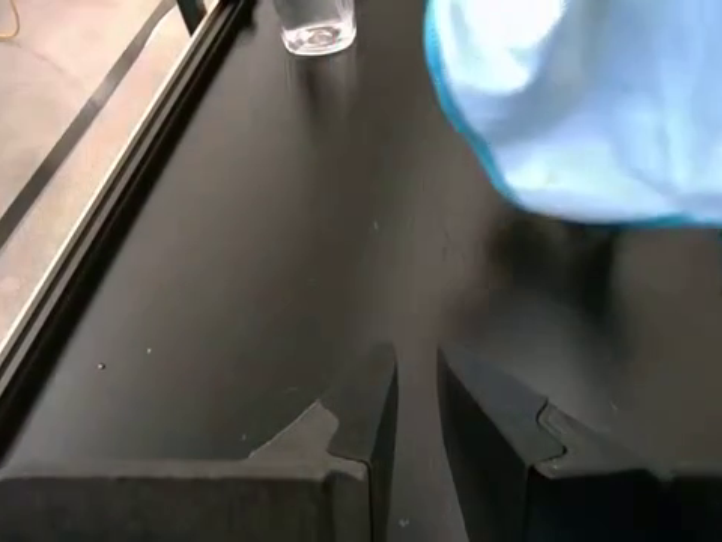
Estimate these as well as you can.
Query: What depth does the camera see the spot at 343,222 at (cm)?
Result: Around 39.5 cm.
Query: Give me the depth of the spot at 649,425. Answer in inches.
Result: Close to 11.8 in.
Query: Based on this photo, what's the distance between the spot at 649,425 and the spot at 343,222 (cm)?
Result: Around 25.7 cm, point to point.
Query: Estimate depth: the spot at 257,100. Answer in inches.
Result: Approximately 18.6 in.
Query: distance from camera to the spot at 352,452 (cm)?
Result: About 5.9 cm.
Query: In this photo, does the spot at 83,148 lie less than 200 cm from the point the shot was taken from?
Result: yes
